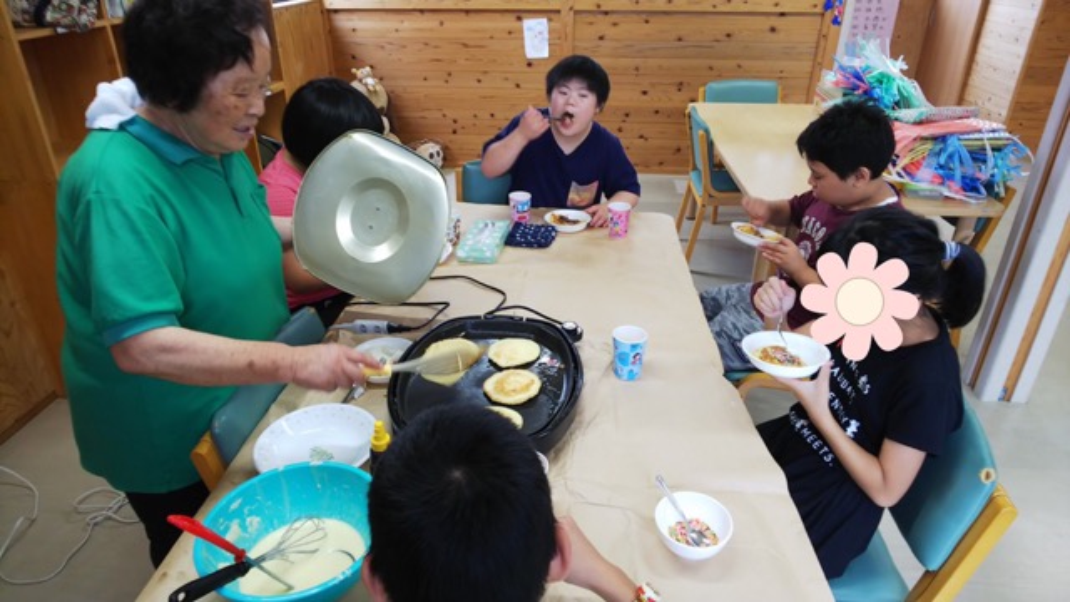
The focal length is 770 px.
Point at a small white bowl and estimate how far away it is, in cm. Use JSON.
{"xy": [316, 437], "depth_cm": 141.7}
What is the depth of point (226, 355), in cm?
123.9
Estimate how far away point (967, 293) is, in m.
1.398
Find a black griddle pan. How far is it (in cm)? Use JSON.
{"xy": [470, 385], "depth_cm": 154.7}
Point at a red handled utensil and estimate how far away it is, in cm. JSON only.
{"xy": [223, 545], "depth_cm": 110.3}
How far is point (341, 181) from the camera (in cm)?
152.4
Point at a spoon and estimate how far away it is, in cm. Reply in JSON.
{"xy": [679, 510], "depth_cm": 124.2}
